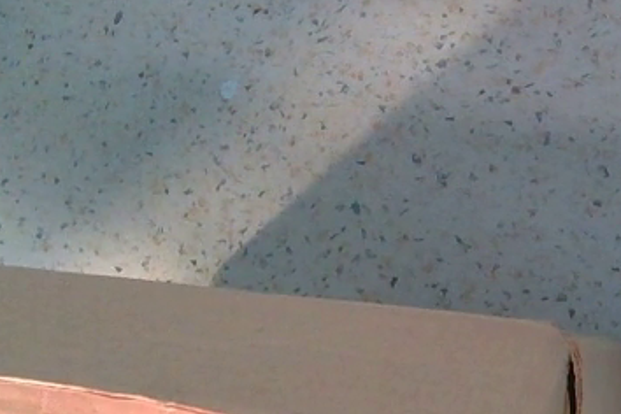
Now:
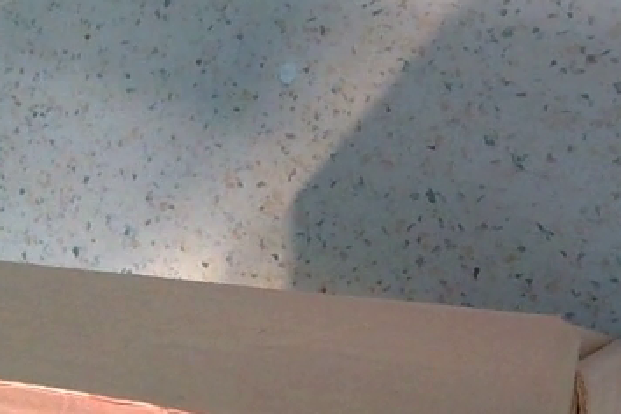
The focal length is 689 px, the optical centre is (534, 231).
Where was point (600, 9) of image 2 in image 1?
[527, 48]
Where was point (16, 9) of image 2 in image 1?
out of view
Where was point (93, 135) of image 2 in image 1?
[20, 139]
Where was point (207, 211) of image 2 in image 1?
[129, 216]
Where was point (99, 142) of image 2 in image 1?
[24, 146]
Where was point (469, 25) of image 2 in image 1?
[406, 55]
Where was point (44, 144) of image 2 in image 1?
out of view
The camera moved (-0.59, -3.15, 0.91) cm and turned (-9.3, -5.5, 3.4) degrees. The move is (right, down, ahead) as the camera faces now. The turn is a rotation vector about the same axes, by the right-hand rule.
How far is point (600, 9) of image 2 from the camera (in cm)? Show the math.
Match in image 1: (527, 48)
Lens distortion: small
Corrected for the turn = (527, 48) rotated by (9.3, 5.5, -3.4) degrees = (580, -80)
Shift in y = -80 - 9 = -89 px
Pixels from centre = -80 - 231 = -311 px
Depth = (focal length * move down - pixels from centre * move ahead) / shift = (689 * (-3.15) - (-311) * 0.91) / (-89) = (-2170.35 - (-283.01)) / (-89) = -1887.34 / (-89) = 21.2 cm
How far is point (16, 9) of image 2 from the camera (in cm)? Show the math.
Match in image 1: out of view, so can't triangulate
Estimated depth ~ 28.4 cm
